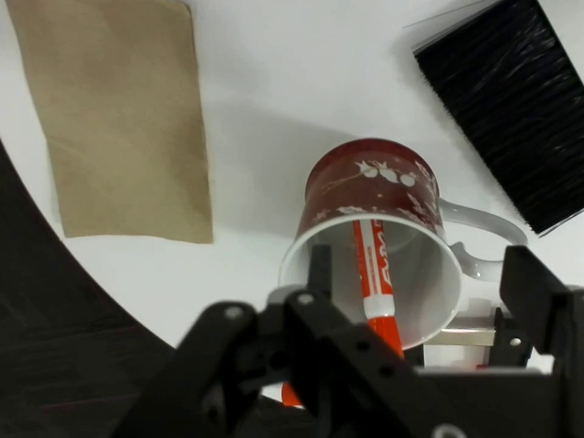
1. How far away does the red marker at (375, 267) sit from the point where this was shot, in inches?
approx. 9.8 inches
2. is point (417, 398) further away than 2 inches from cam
yes
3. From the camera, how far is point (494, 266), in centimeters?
approx. 21.8 centimeters
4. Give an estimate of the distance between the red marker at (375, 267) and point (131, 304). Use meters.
approx. 0.236 meters
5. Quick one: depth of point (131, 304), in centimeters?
approx. 39.2 centimeters
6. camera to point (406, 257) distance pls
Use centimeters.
approx. 29.2 centimeters
